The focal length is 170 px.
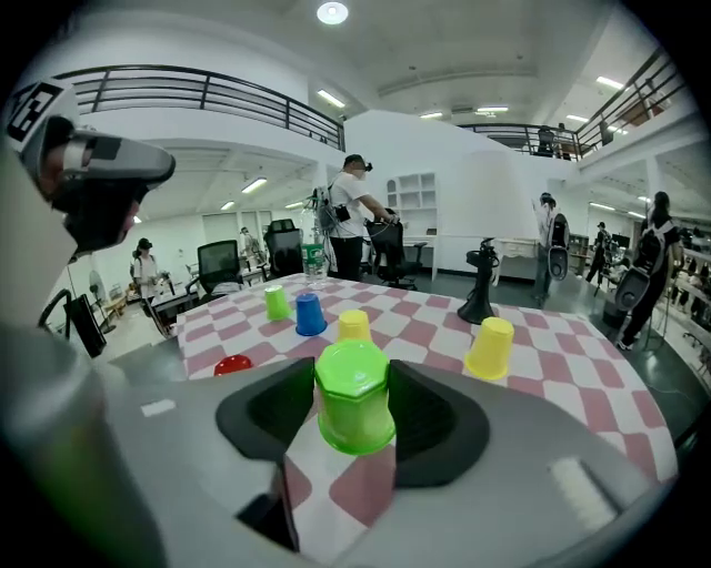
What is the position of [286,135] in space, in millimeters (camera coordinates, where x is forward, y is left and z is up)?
(2020, 1024, 2220)

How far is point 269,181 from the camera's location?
3.73 metres

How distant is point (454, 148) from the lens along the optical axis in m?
2.02

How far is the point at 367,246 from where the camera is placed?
9.950 feet

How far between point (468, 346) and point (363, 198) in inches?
50.52

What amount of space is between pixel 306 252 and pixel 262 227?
6065mm

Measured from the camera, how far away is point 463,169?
81.45 inches

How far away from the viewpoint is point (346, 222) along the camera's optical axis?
1.35 metres

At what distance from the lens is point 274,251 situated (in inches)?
77.73

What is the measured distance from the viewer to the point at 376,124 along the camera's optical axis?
8.328 ft

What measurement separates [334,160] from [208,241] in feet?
16.47

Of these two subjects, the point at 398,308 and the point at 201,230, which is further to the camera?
the point at 201,230

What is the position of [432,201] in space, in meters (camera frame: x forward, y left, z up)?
(2.468, -1.321, 1.289)

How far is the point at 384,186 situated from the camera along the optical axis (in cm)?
286.3

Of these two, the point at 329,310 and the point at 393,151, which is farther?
the point at 393,151

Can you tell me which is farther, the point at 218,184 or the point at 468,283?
the point at 218,184

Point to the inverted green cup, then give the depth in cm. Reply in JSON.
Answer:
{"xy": [353, 398], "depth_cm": 6.8}

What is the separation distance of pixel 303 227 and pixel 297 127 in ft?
10.79
